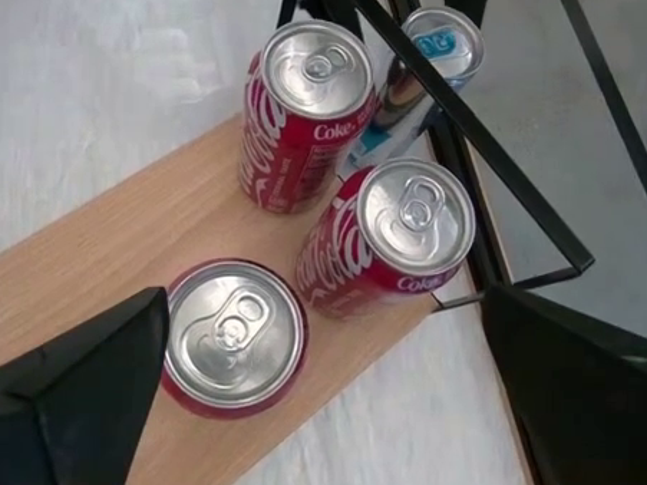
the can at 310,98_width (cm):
6.0
